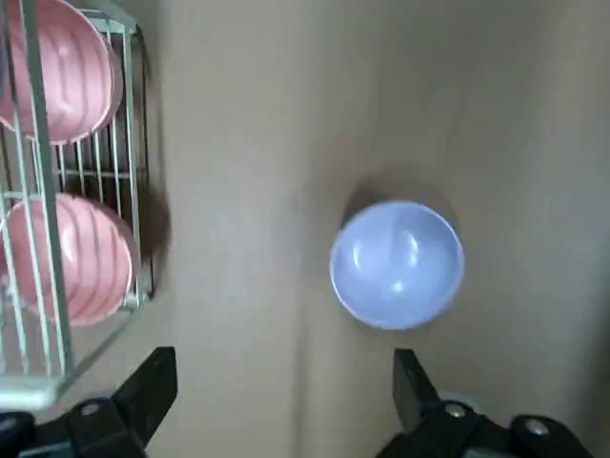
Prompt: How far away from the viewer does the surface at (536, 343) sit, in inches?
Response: 18.0 in

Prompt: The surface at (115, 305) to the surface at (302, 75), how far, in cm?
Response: 30.9 cm

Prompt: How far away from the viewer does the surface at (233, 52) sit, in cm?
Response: 38.3 cm

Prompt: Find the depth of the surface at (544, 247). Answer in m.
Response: 0.427 m

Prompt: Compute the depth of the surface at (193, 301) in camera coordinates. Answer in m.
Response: 0.452 m

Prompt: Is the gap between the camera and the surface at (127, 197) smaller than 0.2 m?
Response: no

